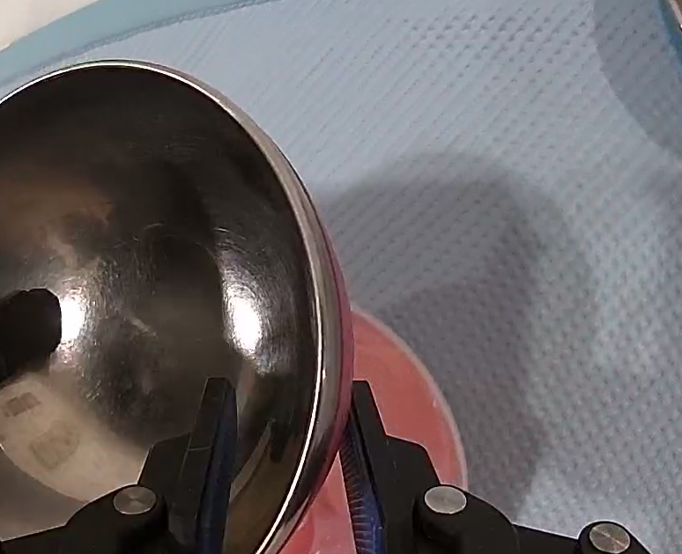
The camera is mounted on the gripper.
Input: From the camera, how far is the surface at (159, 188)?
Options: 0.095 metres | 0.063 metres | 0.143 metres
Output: 0.143 metres
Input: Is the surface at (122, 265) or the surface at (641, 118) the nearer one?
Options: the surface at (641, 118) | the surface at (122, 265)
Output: the surface at (122, 265)
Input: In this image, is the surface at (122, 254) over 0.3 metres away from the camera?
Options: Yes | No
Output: No
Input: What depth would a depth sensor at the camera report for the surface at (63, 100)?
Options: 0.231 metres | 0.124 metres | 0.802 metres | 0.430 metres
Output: 0.124 metres
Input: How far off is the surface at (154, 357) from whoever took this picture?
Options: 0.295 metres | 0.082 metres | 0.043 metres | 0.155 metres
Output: 0.155 metres
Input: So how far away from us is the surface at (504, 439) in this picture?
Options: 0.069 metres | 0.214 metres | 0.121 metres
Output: 0.214 metres
